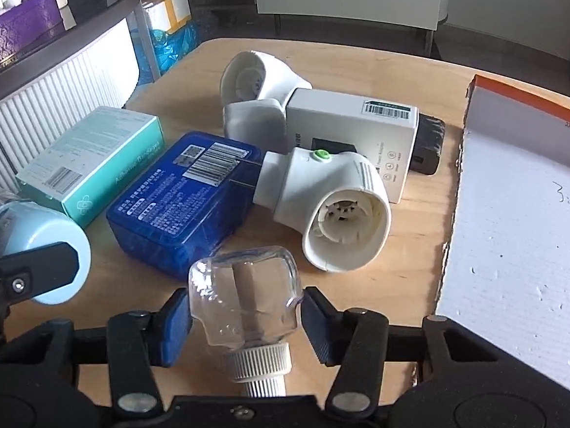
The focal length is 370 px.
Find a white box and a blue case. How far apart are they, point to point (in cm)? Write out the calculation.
White box: pixel (354, 125), depth ≈ 19.1 cm
Blue case: pixel (187, 199), depth ≈ 19.1 cm
Gap across the image ≈ 9.9 cm
Depth gap = 19.1 - 19.1 = 0.0 cm
Distance = sqrt(gap across the image^2 + depth gap^2) = sqrt(9.9^2 + 0.0^2) = 9.9 cm
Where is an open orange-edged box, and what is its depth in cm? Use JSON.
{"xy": [535, 238], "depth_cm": 17.8}
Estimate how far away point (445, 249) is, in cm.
18.6
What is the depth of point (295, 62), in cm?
36.7
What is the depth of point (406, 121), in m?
0.181
